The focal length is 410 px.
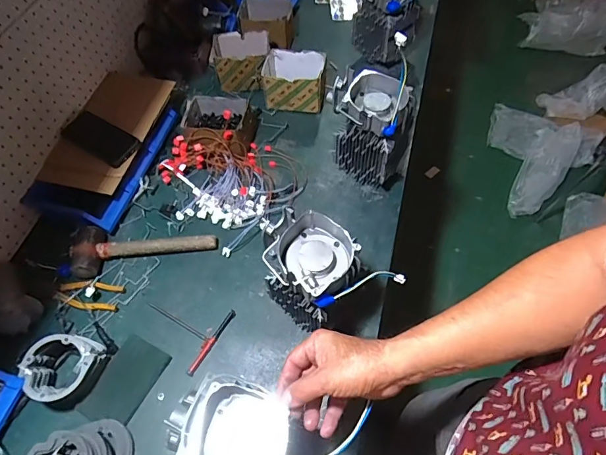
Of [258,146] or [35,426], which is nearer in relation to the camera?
[35,426]

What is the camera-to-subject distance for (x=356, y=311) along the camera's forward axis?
0.75m

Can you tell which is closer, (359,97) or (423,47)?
(359,97)

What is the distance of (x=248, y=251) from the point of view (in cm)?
82.7

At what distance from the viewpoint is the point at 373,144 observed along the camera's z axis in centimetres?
78.2

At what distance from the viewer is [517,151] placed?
6.076ft

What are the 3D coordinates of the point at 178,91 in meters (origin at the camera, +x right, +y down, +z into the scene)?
(-0.310, -0.336, 1.028)

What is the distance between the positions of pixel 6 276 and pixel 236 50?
2.368 ft

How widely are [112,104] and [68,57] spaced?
11.9cm

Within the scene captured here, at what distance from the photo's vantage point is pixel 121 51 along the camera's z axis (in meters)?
1.00

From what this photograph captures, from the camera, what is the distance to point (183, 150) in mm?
910

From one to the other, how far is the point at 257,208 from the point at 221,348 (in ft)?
0.96

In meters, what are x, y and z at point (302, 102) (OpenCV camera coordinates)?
(-0.002, -0.298, 0.989)

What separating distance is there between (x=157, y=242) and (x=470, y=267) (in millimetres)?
1224

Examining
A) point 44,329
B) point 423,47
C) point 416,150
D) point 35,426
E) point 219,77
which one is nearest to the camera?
point 35,426

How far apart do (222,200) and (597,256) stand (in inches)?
26.51

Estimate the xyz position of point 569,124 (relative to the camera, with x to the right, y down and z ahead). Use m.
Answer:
(1.216, -0.468, 1.891)

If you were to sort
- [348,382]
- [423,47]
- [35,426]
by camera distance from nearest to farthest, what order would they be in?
[348,382]
[35,426]
[423,47]

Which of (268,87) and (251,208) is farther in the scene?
(268,87)

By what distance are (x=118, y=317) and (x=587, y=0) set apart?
9.125 feet

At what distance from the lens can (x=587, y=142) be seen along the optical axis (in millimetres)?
1838

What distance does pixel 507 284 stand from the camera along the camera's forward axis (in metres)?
0.40

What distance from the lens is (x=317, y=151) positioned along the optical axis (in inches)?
38.06
